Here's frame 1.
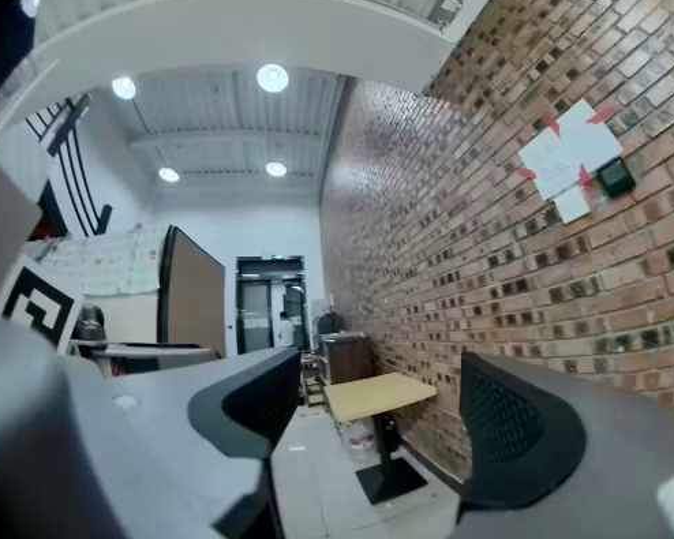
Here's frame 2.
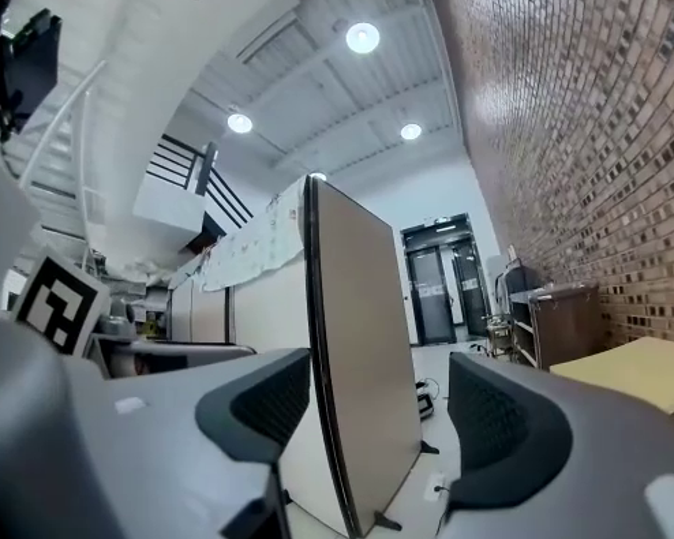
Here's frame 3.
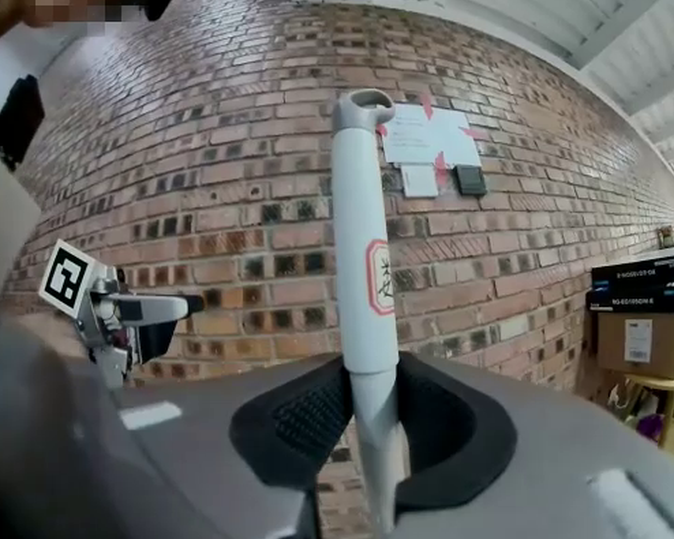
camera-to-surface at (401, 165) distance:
0.46 m
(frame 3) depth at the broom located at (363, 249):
0.09 m
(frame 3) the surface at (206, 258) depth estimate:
0.46 m
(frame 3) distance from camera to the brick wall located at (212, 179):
0.48 m
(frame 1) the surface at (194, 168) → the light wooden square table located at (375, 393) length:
7.86 m
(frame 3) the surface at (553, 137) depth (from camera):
0.46 m
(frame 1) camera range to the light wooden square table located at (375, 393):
1.23 m
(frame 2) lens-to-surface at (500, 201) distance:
2.91 m
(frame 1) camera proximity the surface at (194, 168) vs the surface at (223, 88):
the surface at (223, 88)
